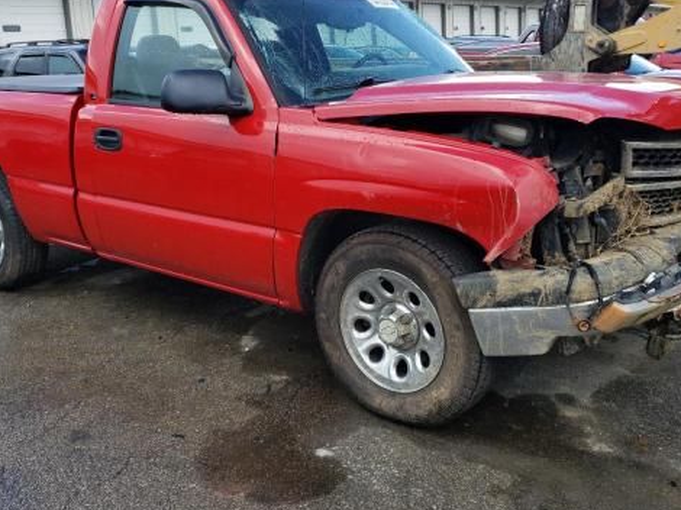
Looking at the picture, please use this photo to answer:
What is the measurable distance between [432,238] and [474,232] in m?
0.26

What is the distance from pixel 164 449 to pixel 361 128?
160cm

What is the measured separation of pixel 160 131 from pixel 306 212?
1020 millimetres

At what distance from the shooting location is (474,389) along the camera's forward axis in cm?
310

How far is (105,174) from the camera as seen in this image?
13.8 feet

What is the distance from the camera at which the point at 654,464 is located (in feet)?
9.97

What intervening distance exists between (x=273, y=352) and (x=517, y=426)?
1425mm

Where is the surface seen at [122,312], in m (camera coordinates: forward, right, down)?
(4.89, -1.41, 0.37)

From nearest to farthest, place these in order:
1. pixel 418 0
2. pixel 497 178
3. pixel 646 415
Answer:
pixel 497 178 → pixel 646 415 → pixel 418 0

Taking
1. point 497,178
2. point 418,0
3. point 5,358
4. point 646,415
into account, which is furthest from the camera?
point 418,0

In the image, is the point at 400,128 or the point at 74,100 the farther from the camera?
the point at 74,100

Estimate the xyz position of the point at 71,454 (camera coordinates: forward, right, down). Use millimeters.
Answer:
(3195, -1130, 836)

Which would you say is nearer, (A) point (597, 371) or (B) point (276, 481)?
(B) point (276, 481)

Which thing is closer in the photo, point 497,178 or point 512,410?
point 497,178

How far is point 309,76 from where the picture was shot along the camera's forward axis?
365cm

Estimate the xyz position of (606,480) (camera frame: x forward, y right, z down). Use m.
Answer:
(2.94, 1.01, 0.85)

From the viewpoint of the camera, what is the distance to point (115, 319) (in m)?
4.77

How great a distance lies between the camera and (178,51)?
4.02 meters

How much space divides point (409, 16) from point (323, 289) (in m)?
2.04

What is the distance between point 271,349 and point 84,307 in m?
1.55

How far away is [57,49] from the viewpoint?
11047mm

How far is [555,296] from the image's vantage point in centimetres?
283

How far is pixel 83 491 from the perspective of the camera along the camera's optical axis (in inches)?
115
